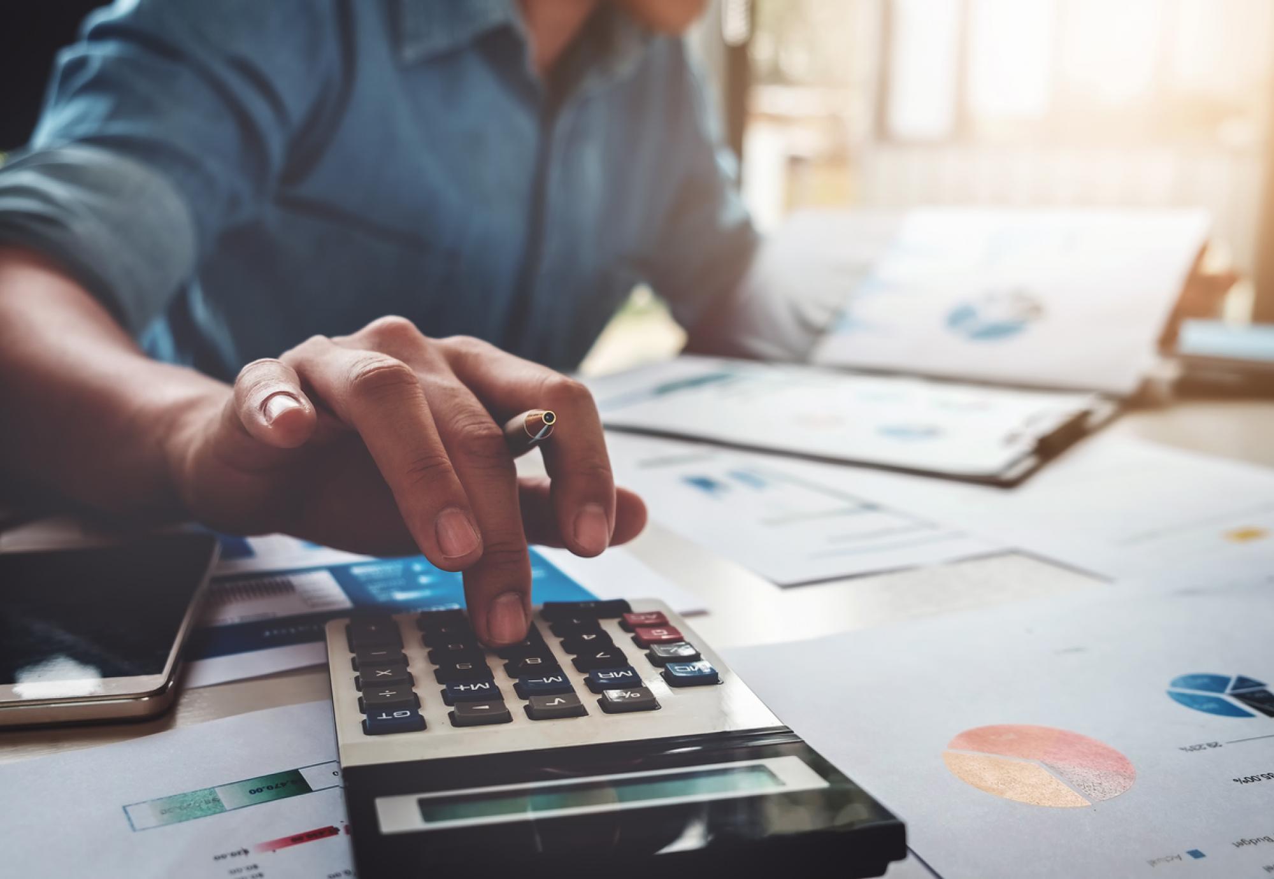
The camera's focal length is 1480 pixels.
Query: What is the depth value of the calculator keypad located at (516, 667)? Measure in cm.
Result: 43.5
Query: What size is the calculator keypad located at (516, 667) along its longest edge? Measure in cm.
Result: 10.4
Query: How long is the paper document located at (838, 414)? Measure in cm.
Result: 28.4
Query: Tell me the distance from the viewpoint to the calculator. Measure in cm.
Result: 39.1
